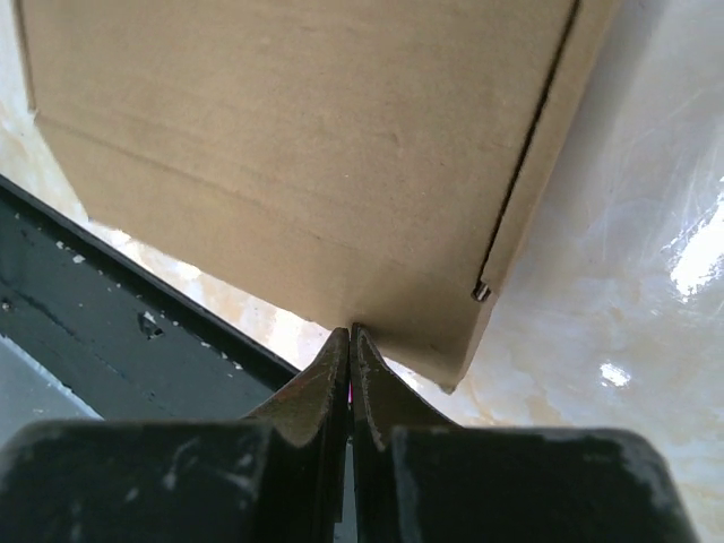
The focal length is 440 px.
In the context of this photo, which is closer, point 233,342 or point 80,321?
point 233,342

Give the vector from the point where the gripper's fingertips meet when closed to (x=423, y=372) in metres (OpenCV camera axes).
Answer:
(0.027, 0.017, 0.022)

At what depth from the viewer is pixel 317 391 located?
0.296 ft

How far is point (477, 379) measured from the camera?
171 mm

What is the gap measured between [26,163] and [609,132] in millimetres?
314

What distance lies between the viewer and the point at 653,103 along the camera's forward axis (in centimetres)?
11.9

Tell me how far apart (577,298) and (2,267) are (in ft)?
1.215

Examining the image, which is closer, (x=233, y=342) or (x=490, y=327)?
(x=490, y=327)

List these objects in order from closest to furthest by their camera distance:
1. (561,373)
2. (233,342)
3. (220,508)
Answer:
(220,508), (561,373), (233,342)

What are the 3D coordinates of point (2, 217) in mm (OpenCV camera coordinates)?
(-246, -39, 300)

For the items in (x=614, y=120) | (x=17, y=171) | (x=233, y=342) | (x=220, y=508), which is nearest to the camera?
(x=220, y=508)

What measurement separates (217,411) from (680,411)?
21.7cm

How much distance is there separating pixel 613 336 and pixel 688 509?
2.62 inches

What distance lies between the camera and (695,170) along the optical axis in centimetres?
11.9

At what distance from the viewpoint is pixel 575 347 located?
0.491 feet

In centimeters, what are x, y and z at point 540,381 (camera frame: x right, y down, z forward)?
(6.4, 3.8, 15.9)

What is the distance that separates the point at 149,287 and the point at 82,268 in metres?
0.057

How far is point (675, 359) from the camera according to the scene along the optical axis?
0.446 feet

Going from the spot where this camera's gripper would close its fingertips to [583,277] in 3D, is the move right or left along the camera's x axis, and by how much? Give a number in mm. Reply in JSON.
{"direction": "right", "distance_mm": 75}

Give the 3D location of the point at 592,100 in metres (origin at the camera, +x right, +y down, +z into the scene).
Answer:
(0.066, -0.050, 0.126)

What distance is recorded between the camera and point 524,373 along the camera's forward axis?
161mm

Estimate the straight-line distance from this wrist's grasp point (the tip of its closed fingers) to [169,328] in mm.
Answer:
148

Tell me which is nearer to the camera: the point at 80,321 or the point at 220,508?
the point at 220,508

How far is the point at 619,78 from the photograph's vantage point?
0.121m

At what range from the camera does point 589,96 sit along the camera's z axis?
0.126 m

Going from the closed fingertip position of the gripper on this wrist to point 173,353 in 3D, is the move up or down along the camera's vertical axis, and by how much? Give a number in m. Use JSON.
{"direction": "down", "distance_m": 0.025}

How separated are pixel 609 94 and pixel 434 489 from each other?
0.428 ft
